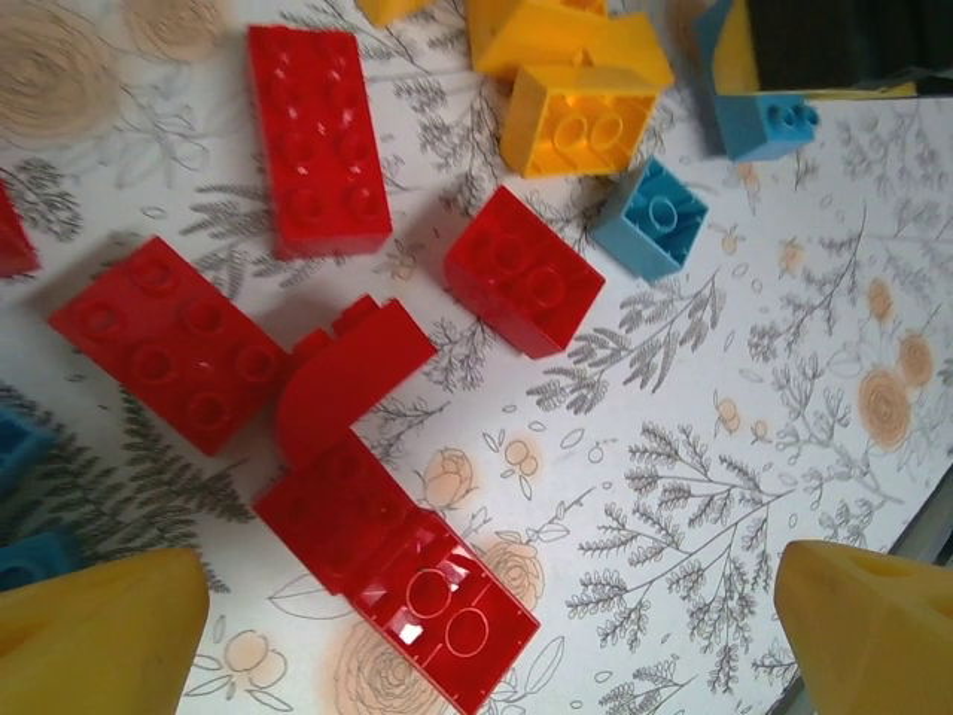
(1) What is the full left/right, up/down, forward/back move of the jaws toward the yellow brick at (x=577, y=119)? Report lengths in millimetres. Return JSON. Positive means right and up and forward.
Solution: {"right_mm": 30, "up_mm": 59, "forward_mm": 143}
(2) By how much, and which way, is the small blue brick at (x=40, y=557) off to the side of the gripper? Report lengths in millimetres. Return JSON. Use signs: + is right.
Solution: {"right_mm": -95}
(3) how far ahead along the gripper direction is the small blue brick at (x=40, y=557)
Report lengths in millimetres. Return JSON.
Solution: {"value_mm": 21}
